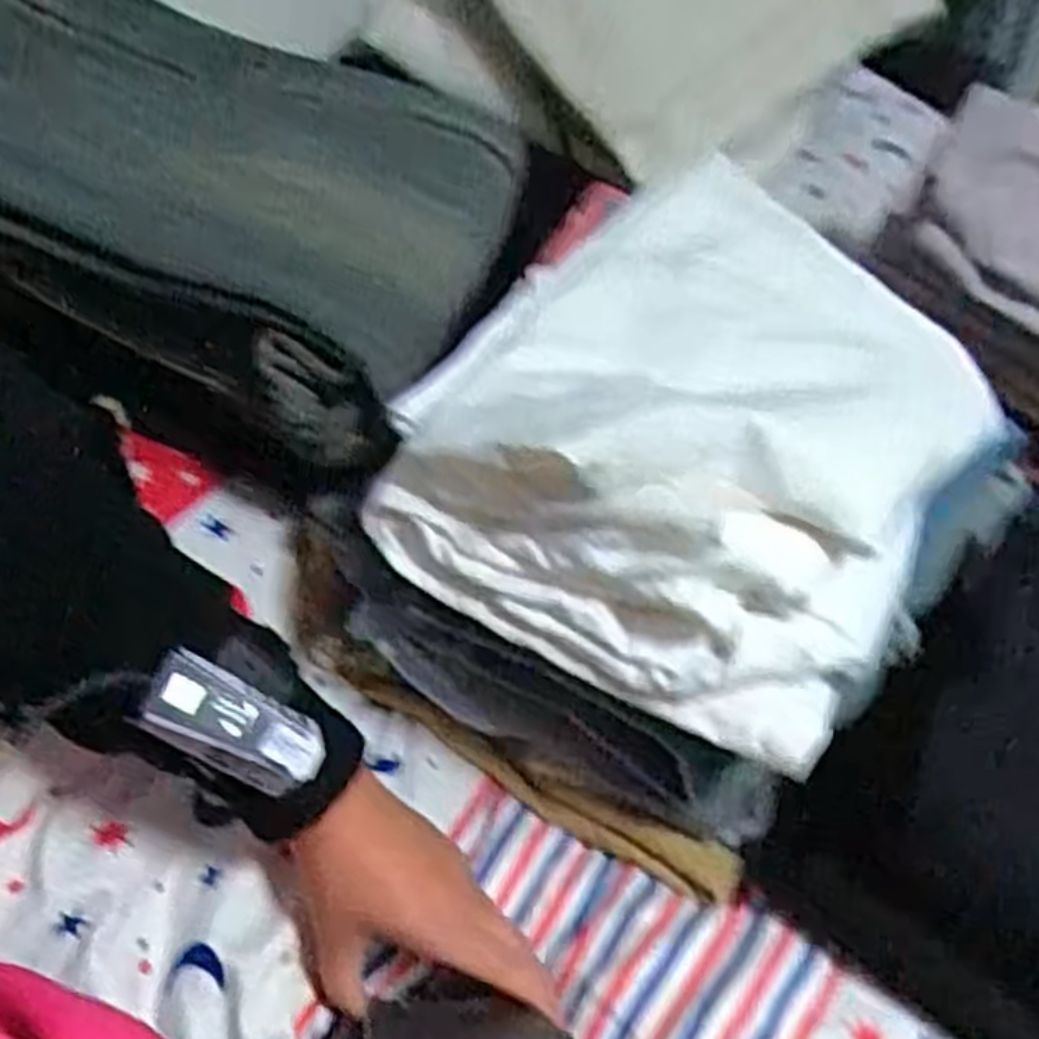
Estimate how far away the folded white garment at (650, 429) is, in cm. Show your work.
Edge pixels: (497, 309), (914, 640)
True span ≈ 26.2 cm
Apparent span = sqrt((914 - 497)^2 + (640 - 309)^2) = 532 px
Focal length ≈ 1100 px
Distance from the camera = focal length * true span / apparent span = 1100 * 26.2 / 532 = 54.2 cm
